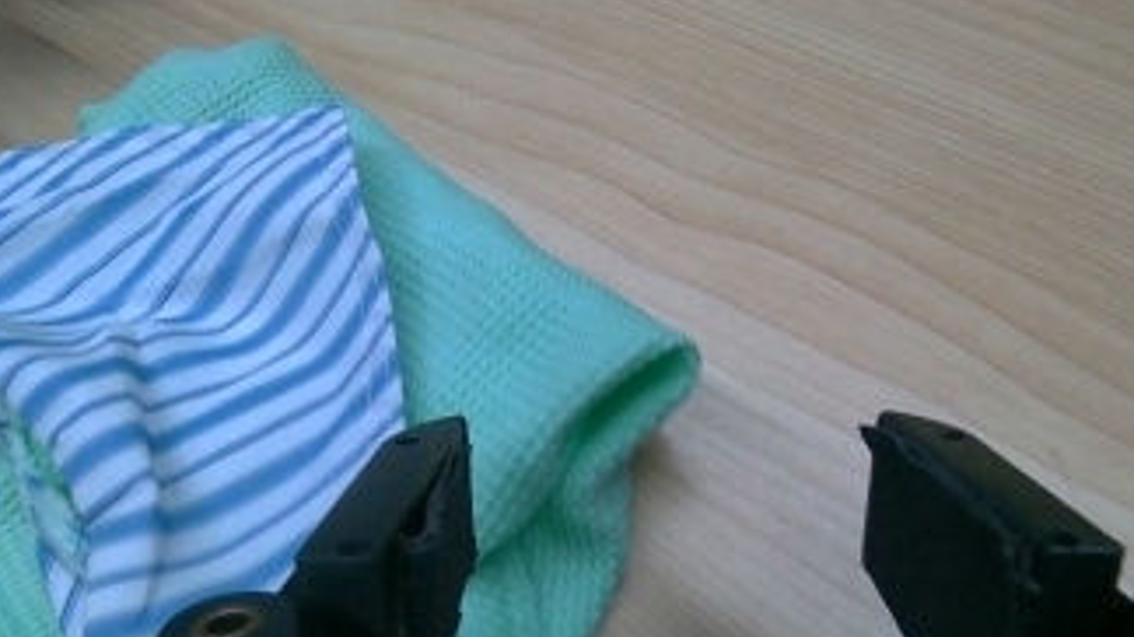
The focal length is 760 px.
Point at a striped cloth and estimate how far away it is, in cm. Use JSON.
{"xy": [131, 302], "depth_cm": 15.8}
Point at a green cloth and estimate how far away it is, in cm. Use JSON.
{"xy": [533, 355], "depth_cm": 13.7}
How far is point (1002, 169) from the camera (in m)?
0.184
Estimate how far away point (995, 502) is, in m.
0.073
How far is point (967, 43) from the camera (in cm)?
20.7
